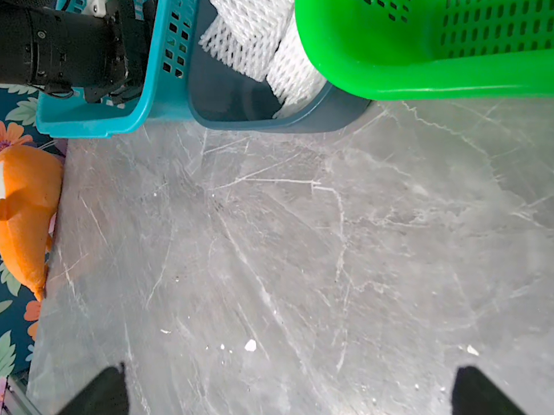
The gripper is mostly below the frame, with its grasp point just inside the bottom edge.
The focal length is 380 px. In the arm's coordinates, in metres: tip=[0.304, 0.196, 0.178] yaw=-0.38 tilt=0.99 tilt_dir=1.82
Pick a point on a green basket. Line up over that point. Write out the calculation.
Green basket: pixel (545, 68)
Where the gripper would land: (480, 333)
Offset right in the picture ≈ 0.059 m
Offset up in the picture ≈ 0.092 m
Picture right, in the arm's axes = (cos(yaw), sin(yaw)) = (cos(-0.38), sin(-0.38)) = (0.929, -0.371)
Picture up, in the arm's axes = (-sin(yaw), cos(yaw)) = (0.371, 0.929)
Move = offset right · picture right + offset up · picture up = 0.059 · (0.929, -0.371) + 0.092 · (0.371, 0.929) = (0.089, 0.064) m
Target = tip + move = (0.304, 0.196) + (0.089, 0.064) = (0.393, 0.260) m
Length of the move = √(0.089² + 0.064²) = 0.110 m
Already lined up (within 0.02 m)? 0.110 ≥ 0.02, so no
